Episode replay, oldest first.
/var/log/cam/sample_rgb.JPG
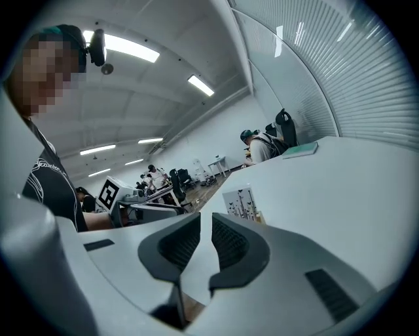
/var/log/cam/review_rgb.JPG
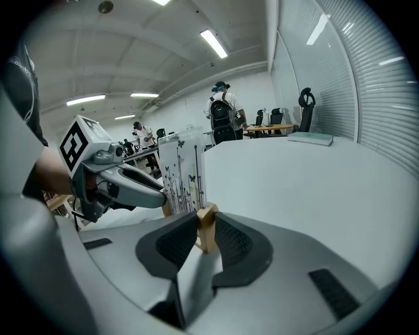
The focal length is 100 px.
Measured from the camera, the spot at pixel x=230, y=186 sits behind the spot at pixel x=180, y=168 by 0.14 m.
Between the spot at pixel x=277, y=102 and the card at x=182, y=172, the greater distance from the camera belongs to the spot at pixel x=277, y=102.
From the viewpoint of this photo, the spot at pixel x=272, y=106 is 2.97 m away.
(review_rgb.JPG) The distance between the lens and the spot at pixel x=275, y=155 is 0.36 m.
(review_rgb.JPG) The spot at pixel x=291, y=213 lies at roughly 0.13 m from the camera.
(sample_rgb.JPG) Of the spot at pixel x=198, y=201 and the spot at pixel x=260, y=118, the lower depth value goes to the spot at pixel x=198, y=201.
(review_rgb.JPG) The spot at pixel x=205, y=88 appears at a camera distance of 3.70 m.
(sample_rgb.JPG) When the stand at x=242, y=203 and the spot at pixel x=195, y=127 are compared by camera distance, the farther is the spot at pixel x=195, y=127.
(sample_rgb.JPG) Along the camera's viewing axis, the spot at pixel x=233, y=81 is 3.26 m out.
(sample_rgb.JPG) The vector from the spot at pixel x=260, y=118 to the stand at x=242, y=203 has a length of 4.37 m.
